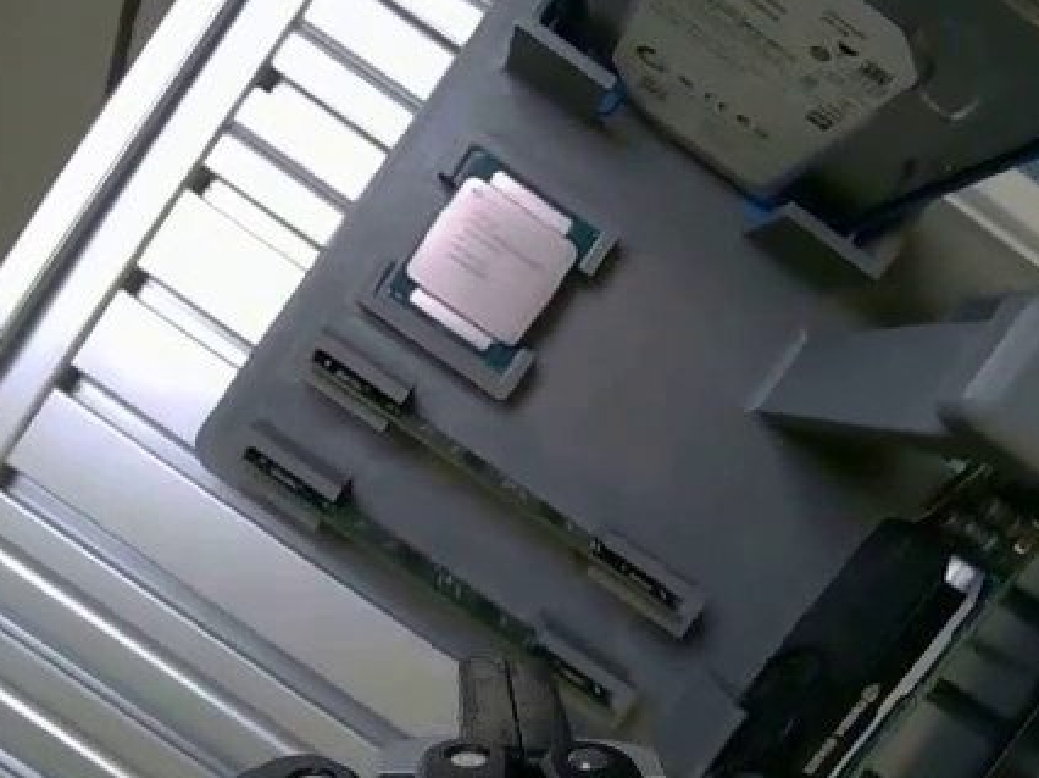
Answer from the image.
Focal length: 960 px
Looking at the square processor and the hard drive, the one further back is the square processor.
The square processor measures 43 mm across.
